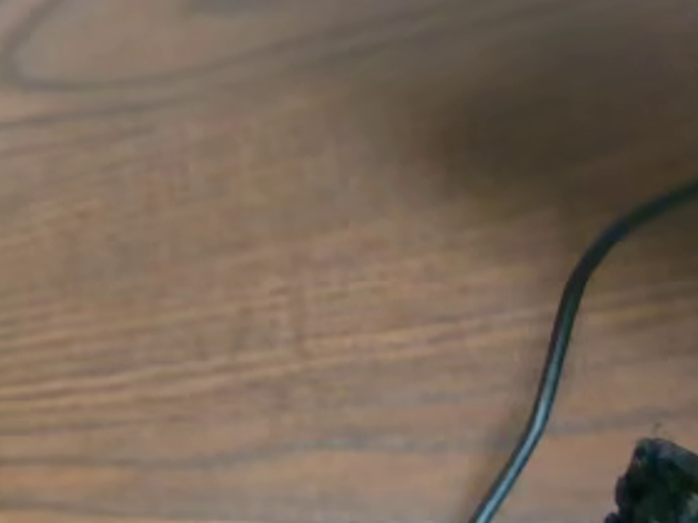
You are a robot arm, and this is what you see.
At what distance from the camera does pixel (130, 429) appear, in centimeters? about 29.9 cm
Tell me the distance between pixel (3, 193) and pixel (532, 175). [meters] about 0.219 m
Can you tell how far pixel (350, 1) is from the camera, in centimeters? about 32.5 cm
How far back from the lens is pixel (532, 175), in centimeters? about 29.2 cm
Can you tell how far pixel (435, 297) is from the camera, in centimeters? about 28.8 cm
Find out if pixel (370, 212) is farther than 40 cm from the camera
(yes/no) no
